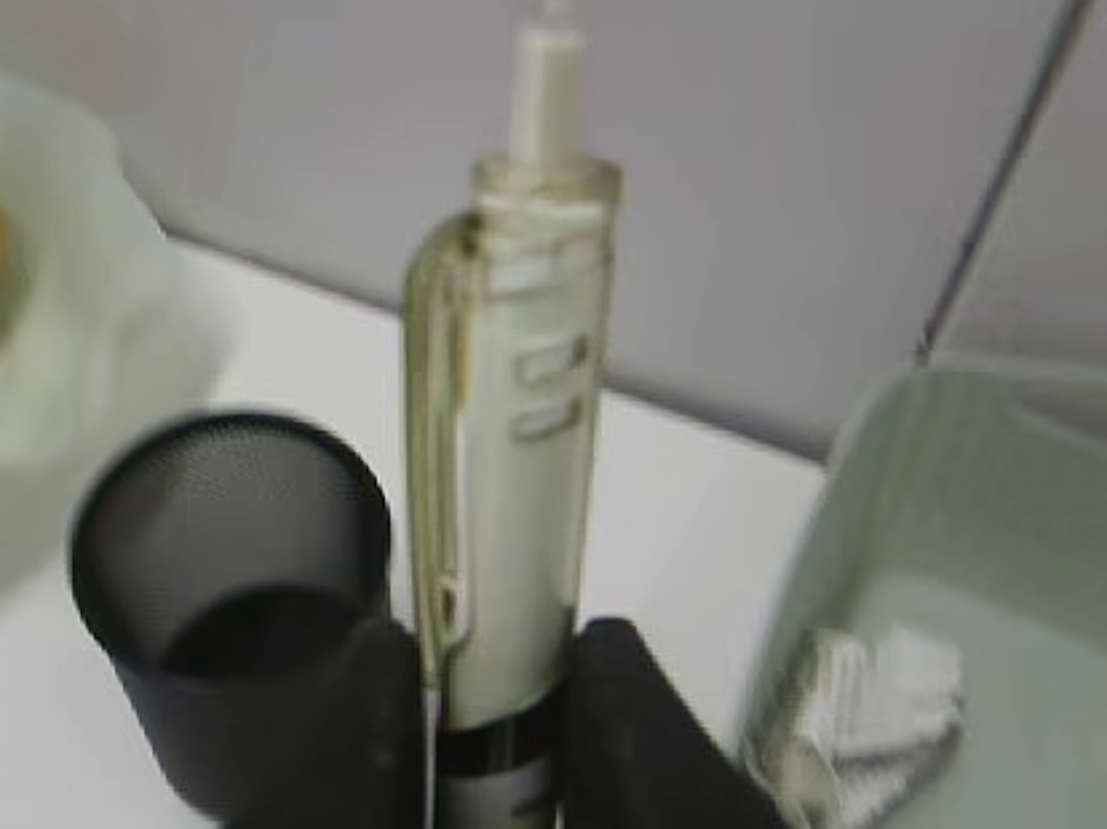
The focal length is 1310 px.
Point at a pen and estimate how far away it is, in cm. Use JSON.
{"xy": [512, 279], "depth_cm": 9.3}
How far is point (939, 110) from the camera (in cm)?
35.7
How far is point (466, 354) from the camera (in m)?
0.10
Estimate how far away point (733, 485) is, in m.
0.46
